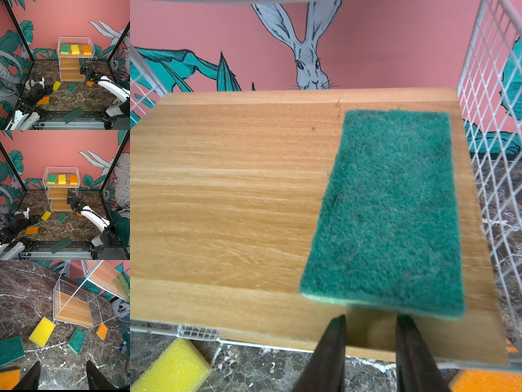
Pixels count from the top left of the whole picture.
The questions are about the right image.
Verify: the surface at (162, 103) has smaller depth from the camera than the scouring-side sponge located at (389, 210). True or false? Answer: False.
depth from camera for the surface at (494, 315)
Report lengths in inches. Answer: 3.3 inches.
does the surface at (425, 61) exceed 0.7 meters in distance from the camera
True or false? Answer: False.
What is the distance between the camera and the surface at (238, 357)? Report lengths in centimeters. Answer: 34.1 centimeters.
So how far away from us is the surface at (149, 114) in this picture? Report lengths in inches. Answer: 9.8 inches.
